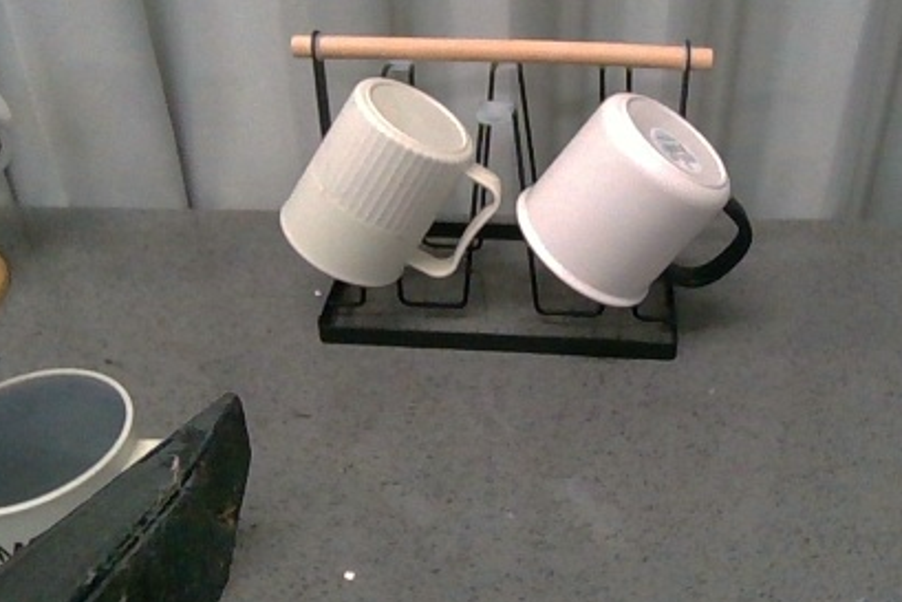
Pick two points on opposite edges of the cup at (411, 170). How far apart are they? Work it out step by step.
Physical size ≈ 11.6 cm
Edge pixels: (344, 281), (448, 110)
Size in the image = √((448 − 344)² + (281 − 110)²) = 200 px
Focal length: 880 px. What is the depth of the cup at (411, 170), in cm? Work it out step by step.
Depth = focal length × physical size ÷ size in the image = 880 × 11.6 ÷ 200 = 51.0 cm
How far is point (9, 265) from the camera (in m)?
0.633
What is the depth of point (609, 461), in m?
0.468
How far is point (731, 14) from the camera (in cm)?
65.7
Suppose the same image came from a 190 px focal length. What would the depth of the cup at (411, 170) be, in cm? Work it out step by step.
Depth = focal length × physical size ÷ size in the image = 190 × 11.6 ÷ 200 = 11.0 cm
